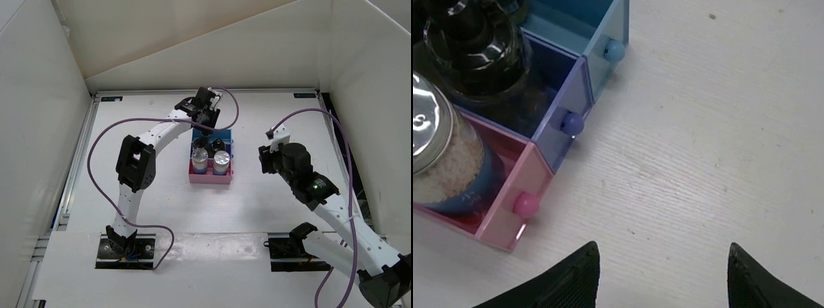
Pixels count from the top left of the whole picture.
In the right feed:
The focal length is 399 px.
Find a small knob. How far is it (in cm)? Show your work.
Position in the image: (527, 203)
Endpoints: (519, 215), (534, 196)
Span in pixels = sqrt((534 - 519)**2 + (215 - 196)**2) = 24 px
Actual span ~ 1.8 cm
Depth = focal length * actual span / span in pixels = 399 * 1.8 / 24 = 29.9 cm
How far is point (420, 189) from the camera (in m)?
0.21
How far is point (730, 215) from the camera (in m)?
0.35
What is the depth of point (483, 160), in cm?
24.9
